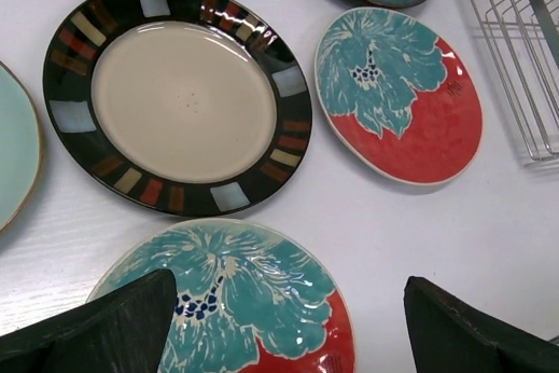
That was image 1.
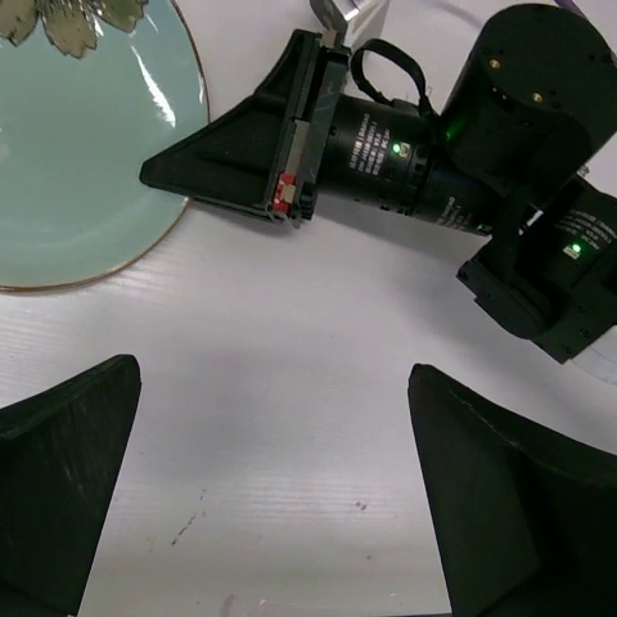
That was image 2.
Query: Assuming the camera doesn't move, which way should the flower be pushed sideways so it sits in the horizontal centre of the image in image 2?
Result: right
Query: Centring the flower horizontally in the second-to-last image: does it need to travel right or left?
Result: left
